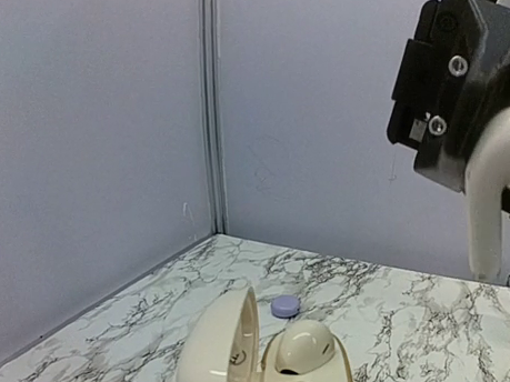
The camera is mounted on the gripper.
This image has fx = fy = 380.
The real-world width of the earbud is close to 1.5 cm.
